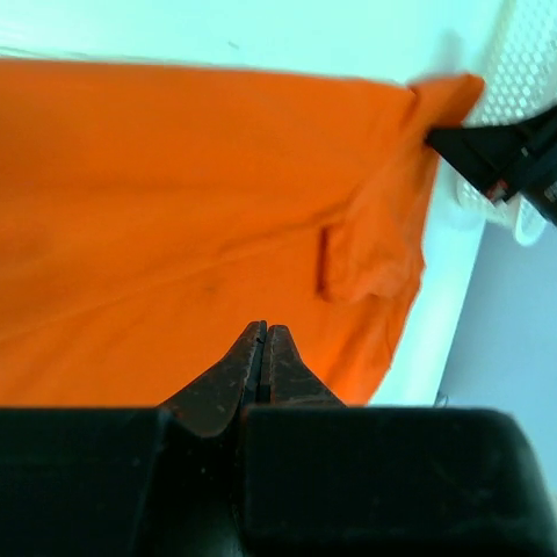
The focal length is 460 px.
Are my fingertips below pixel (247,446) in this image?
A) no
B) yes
A
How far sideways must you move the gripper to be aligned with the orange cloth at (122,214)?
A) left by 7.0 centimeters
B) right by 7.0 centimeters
A
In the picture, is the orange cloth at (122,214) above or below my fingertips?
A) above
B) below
A
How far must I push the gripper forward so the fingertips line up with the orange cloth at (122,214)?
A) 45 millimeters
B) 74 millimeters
B
